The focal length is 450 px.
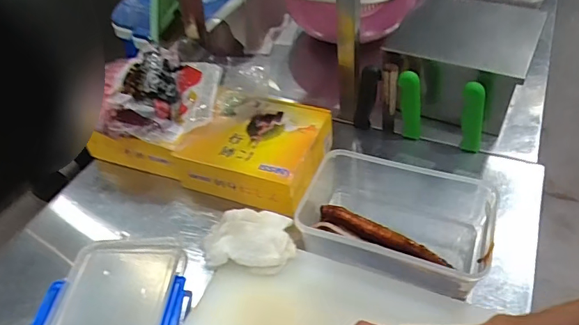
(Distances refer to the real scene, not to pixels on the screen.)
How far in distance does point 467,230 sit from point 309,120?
296 mm

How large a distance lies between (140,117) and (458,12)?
1.890ft

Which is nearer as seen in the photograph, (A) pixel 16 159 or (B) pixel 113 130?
(B) pixel 113 130

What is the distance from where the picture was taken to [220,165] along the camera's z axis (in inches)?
26.84

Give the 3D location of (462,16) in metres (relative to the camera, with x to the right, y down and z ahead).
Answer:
(0.313, -0.264, 0.809)

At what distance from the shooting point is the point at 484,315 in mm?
548

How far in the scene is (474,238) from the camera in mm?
638

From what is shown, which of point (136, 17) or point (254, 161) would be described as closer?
point (254, 161)

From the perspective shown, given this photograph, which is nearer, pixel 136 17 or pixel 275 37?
pixel 275 37

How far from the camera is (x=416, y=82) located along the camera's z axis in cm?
73.5

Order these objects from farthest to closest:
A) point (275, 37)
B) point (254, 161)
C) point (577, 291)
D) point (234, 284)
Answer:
point (577, 291) → point (275, 37) → point (254, 161) → point (234, 284)

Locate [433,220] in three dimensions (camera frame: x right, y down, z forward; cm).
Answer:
(22.0, 9.0, 68.4)

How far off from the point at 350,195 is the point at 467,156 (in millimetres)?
219

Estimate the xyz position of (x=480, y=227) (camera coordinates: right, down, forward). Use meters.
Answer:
(0.279, 0.095, 0.649)

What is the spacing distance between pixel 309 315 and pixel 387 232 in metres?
0.155

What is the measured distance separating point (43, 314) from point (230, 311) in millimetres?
257

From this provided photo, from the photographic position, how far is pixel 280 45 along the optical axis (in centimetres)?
99.1

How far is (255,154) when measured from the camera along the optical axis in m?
0.681

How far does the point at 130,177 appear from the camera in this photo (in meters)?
0.810

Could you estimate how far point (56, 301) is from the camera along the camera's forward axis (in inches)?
24.28

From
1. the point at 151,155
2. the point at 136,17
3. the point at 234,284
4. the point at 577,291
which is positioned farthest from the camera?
the point at 577,291

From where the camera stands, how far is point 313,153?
28.86 inches

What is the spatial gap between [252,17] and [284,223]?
0.569 meters
